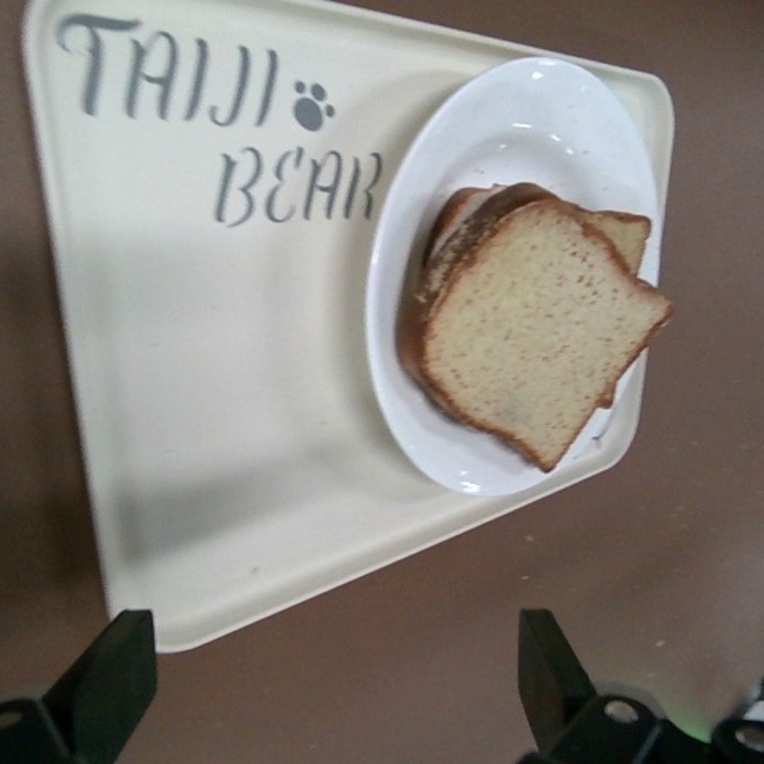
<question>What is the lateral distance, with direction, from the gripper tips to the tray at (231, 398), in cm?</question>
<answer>Estimate: 5.4 cm to the left.</answer>
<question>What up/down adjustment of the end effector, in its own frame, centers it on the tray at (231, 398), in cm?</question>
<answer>It's 4.9 cm up.</answer>
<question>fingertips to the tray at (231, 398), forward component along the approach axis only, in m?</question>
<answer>0.110 m more.</answer>
